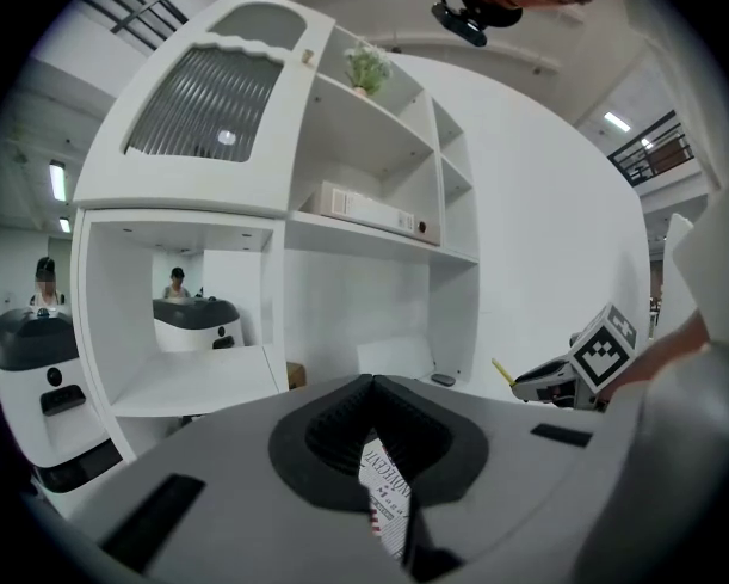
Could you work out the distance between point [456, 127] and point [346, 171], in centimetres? The direct distance between point [456, 127] and point [346, 171] works out to 56.1 centimetres.
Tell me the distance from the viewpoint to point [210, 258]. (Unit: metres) The distance between the lens and point [210, 258] is 1.231 metres.
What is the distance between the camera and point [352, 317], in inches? The depth of point [352, 317] is 38.5 inches.
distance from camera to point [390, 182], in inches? From the viewpoint of this photo, point [390, 182] is 22.8 inches away.
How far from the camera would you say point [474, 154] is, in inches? From where the picture was taken, point [474, 154] is about 30.9 inches away.
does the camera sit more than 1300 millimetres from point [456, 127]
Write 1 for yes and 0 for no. 0
